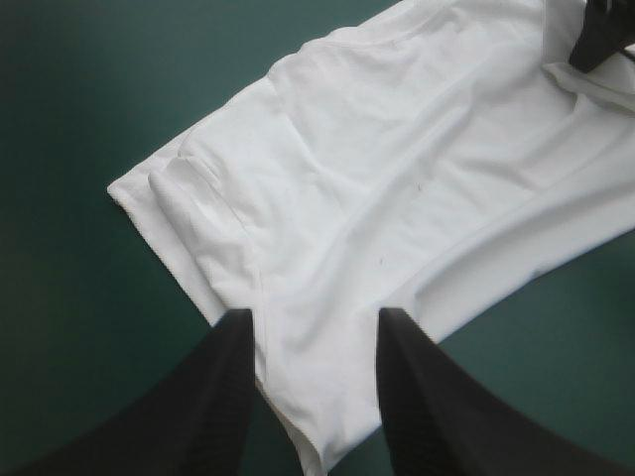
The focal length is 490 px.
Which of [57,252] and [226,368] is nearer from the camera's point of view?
[226,368]

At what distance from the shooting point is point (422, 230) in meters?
0.420

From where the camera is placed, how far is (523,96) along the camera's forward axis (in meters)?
0.471

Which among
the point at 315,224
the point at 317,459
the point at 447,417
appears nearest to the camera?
the point at 447,417

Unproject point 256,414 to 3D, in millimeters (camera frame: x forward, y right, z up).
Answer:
(369, -43, -150)

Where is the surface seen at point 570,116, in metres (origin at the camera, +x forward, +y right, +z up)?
(0.462, 0.239, 0.091)

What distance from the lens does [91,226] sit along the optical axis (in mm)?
431

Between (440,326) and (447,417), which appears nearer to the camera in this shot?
(447,417)

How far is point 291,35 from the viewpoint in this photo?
507 mm

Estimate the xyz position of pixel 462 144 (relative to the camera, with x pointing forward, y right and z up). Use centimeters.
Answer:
(45.3, 13.7, 6.4)

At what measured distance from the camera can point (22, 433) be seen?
0.369 m

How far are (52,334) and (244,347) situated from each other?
357 millimetres

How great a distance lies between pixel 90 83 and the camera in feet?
1.604

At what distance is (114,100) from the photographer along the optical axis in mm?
481

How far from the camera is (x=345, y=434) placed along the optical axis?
331 millimetres

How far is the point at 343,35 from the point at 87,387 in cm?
39.6

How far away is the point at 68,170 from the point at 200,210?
139 millimetres

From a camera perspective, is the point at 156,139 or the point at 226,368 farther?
the point at 156,139

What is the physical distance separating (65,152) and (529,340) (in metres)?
0.434

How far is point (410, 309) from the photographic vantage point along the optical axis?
376 millimetres

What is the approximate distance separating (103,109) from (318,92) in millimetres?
208

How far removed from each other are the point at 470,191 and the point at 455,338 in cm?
13.0

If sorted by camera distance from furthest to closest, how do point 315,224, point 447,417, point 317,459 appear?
point 315,224 > point 317,459 > point 447,417
